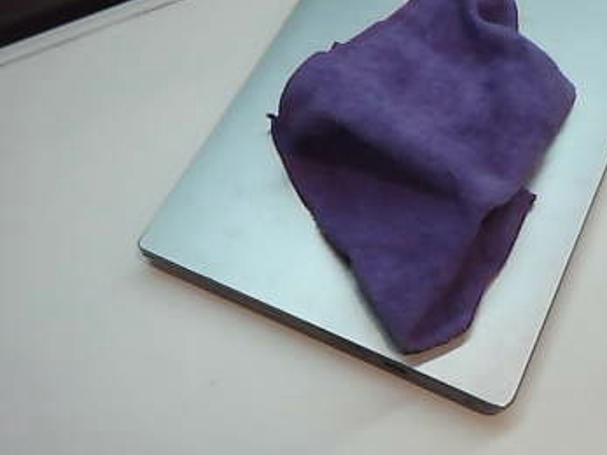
Query: Estimate the camera's range to pixel (20, 319).
Result: 47.3 cm
Query: Could you tell me how far apart the crumpled violet-purple rag at (424, 151) and pixel (158, 454) really are?
Result: 21.1 cm
Query: What's the camera's distance to pixel (443, 32)?
Result: 48.9 cm
Query: Please report the distance between the lens and pixel (133, 349).
Result: 45.9 cm
Query: Between the crumpled violet-purple rag at (424, 151) and pixel (196, 93), which is nearer the lens?
Result: the crumpled violet-purple rag at (424, 151)
